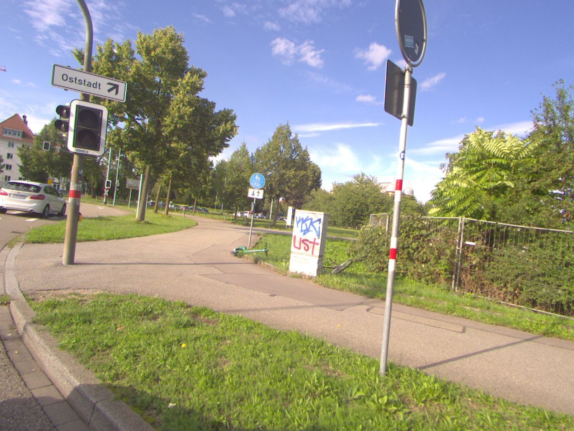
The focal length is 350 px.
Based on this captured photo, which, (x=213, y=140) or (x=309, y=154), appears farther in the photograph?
(x=309, y=154)

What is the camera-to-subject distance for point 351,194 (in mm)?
62975

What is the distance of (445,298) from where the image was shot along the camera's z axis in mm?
6760

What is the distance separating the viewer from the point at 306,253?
27.3 feet

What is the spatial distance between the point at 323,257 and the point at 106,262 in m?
4.82

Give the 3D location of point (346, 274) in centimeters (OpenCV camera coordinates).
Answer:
(161, 151, 938)

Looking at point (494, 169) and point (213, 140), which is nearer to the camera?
point (494, 169)

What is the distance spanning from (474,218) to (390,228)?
9.82ft

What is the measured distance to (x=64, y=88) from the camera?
7148mm

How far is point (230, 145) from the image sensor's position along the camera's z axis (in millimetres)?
18809

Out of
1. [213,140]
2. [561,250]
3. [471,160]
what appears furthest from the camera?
[213,140]

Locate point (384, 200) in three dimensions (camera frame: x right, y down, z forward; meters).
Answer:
(16.79, -2.38, 59.67)

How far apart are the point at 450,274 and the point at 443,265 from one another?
0.72m

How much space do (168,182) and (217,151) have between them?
14.8 meters

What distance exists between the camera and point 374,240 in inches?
460

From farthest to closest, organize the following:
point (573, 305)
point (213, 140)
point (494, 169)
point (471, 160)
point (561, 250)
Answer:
point (213, 140) → point (471, 160) → point (494, 169) → point (573, 305) → point (561, 250)

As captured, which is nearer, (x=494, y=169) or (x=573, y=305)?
(x=573, y=305)

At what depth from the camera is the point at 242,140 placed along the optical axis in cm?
4222

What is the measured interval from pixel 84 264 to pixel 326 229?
5.19m

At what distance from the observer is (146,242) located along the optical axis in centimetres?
1195

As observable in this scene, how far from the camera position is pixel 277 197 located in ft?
104

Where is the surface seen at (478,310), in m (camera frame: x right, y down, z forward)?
(3.57, 1.70, 6.32)

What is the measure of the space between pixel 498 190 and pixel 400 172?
8521mm
